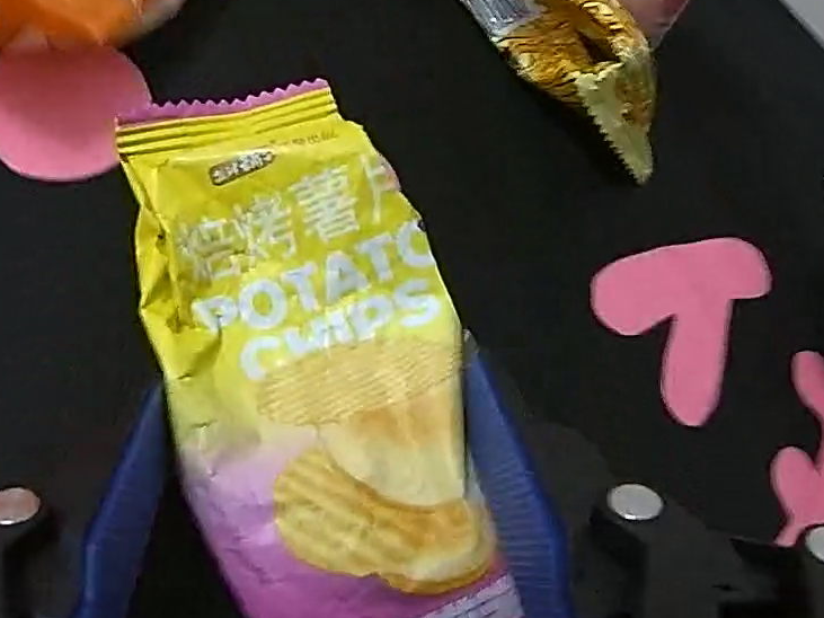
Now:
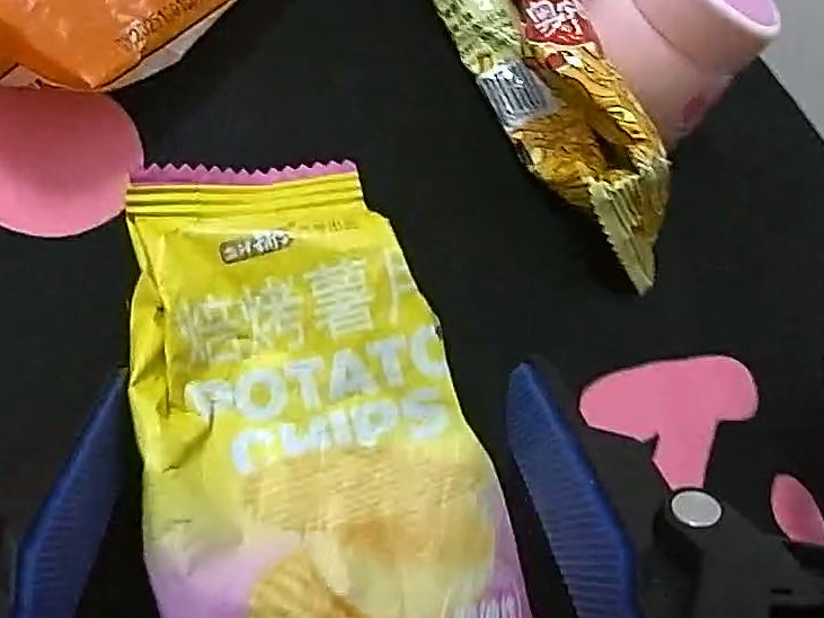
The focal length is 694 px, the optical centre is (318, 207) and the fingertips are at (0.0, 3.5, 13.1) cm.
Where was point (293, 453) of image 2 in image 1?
[300, 355]
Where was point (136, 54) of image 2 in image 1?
[135, 5]
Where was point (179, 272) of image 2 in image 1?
[174, 199]
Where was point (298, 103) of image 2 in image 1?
[290, 34]
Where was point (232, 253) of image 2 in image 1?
[221, 175]
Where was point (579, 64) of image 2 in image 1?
out of view
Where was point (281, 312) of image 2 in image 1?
[272, 225]
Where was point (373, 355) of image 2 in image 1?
[363, 255]
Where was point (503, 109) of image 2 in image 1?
[487, 21]
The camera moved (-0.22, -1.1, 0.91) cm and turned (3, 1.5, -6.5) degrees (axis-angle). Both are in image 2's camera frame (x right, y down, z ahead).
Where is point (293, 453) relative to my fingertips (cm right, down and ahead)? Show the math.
Match in image 1: (300, 355)
Lens distortion: too large to triangulate
Depth by eye: about 10.5 cm
Right of the camera: about -0.4 cm
Down from the camera: about 3.9 cm
Offset = (right, down, depth) - fingertips = (-0.4, 3.9, 10.5) - (0.0, 3.5, 13.1) = (-0.4, 0.4, -2.6) cm
Is that point where the fingertips would close? maybe
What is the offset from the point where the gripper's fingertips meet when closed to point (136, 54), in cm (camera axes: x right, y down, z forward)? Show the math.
Match in image 1: (135, 5)
Lens distortion: too large to triangulate
Depth by eye: about 14.3 cm
Right of the camera: about -3.9 cm
Down from the camera: about -3.3 cm
Offset = (right, down, depth) - fingertips = (-3.9, -3.3, 14.3) - (0.0, 3.5, 13.1) = (-3.9, -6.8, 1.2) cm
Is that point where the fingertips would close? no
